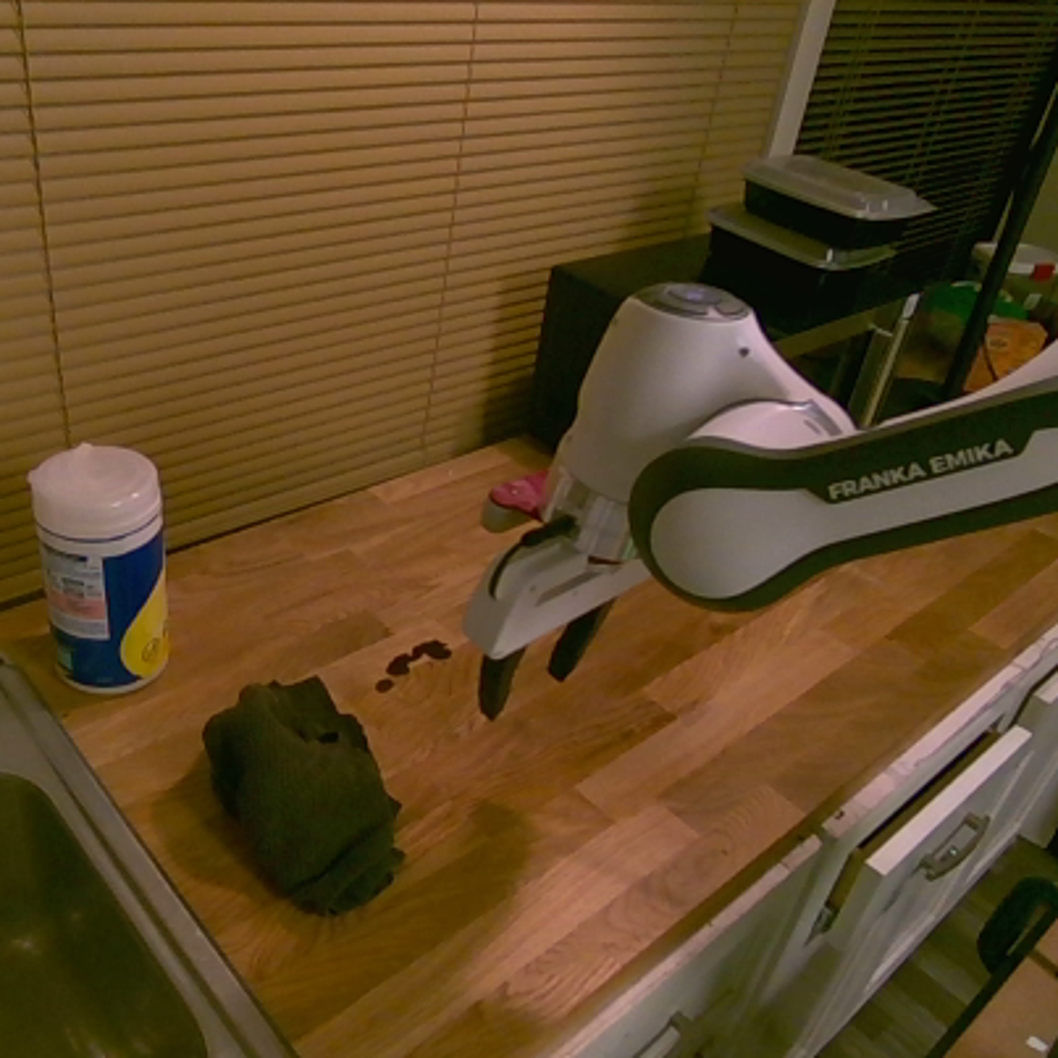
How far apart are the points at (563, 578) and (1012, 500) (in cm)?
28.5
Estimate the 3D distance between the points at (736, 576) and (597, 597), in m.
0.22
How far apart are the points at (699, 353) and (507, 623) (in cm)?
21.2
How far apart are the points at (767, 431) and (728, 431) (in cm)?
2.1
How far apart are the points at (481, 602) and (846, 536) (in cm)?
25.0
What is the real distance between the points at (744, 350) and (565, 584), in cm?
19.9
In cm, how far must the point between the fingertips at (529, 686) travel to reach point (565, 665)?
4.0
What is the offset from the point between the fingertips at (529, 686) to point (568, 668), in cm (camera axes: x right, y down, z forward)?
3.5, -1.3, 1.7
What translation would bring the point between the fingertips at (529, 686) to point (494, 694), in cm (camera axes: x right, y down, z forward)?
-3.2, 0.0, -4.2
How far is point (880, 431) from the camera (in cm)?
52.0
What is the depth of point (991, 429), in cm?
48.7
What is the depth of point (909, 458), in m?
0.51
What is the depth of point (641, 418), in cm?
64.6
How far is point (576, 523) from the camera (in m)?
0.70
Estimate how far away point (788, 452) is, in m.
0.55
